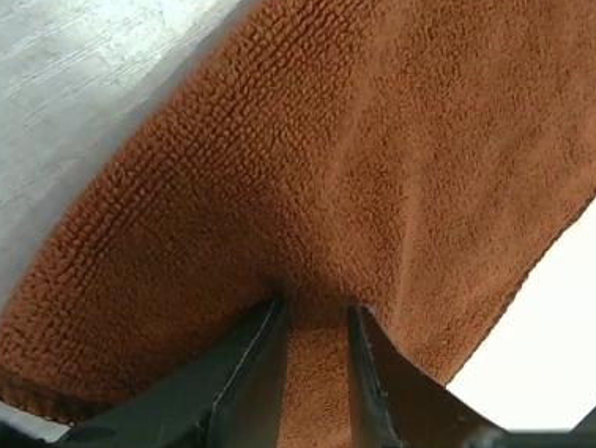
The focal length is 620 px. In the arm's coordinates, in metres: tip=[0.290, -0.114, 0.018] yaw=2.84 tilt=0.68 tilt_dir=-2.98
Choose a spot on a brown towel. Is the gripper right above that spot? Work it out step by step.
Brown towel: pixel (423, 103)
Going straight down, the gripper lands at: (310, 314)
Offset right in the picture: about 0.033 m
Offset up in the picture: about 0.046 m
Picture right, in the arm's axes = (cos(yaw), sin(yaw)) = (cos(2.84), sin(2.84)) = (-0.955, 0.297)
Picture up, in the arm's axes = (-sin(yaw), cos(yaw)) = (-0.297, -0.955)
Move = offset right * picture right + offset up * picture up = 0.033 * (-0.955, 0.297) + 0.046 * (-0.297, -0.955) = (-0.045, -0.034) m
Target = tip + move = (0.290, -0.114) + (-0.045, -0.034) = (0.245, -0.148) m
Length of the move = sqrt((-0.045)^2 + (-0.034)^2) = 0.056 m
Lined up (within 0.02 m)? 0.056 >= 0.02, so no
